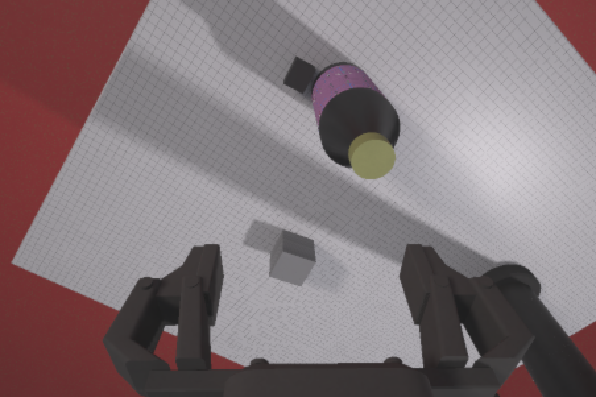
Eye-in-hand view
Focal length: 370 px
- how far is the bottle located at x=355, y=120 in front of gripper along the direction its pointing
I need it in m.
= 0.143
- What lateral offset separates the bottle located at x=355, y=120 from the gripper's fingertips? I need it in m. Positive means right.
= +0.039
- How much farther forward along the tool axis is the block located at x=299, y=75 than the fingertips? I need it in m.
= 0.262
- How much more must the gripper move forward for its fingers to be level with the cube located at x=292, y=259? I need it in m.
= 0.218
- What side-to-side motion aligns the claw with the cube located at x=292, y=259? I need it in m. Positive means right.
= -0.007
